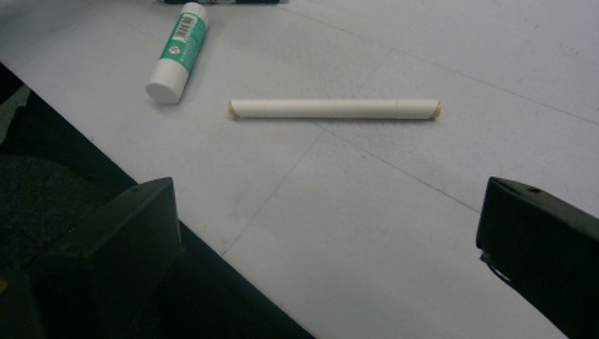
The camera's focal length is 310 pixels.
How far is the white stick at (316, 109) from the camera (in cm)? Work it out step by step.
Real size ≈ 14.5 cm
Endpoints: (229, 109), (440, 109)
Apparent size = 440 − 229 = 211 px
Distance = focal length × real size / apparent size = 310 × 14.5 / 211 = 21.3 cm
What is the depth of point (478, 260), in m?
0.163
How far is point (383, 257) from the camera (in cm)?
17.2
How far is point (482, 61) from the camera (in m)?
0.223
